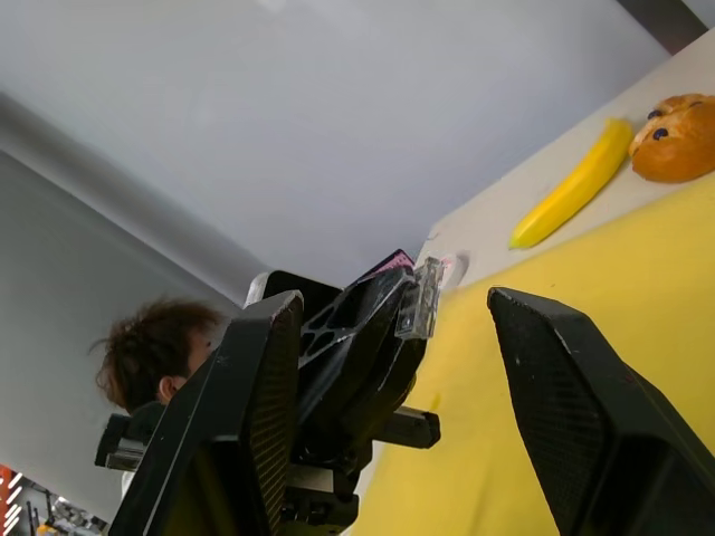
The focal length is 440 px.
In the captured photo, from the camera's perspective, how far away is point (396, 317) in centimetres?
11.3

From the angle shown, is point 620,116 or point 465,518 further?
point 620,116

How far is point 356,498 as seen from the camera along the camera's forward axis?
13.0 cm

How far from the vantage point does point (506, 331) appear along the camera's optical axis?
3.96 inches

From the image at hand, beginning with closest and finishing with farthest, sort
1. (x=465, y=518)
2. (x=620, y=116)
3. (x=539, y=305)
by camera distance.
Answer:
(x=539, y=305), (x=465, y=518), (x=620, y=116)

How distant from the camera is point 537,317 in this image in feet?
0.260

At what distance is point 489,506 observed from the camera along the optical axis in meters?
0.309

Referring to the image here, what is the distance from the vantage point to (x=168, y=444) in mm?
62

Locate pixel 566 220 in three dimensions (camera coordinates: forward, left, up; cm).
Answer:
(50.4, -24.1, 5.2)

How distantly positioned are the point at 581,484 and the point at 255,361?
0.053 meters

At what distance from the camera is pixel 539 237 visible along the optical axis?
517 millimetres

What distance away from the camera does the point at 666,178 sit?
15.40 inches

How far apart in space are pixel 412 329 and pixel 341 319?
0.081 feet

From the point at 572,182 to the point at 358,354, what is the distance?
0.467 m

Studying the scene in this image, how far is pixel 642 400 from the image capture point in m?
0.063

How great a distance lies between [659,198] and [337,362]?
14.45 inches

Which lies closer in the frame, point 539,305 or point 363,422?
point 539,305

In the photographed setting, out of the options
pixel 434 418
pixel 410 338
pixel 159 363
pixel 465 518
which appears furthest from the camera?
pixel 159 363

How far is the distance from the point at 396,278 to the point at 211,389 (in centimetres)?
6.0

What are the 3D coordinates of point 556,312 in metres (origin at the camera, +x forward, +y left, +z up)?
(0.079, -0.036, -0.008)

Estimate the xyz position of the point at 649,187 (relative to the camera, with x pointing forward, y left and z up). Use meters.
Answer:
(0.417, -0.279, 0.075)

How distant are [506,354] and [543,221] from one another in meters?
0.453

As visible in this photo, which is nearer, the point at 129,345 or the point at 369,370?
the point at 369,370
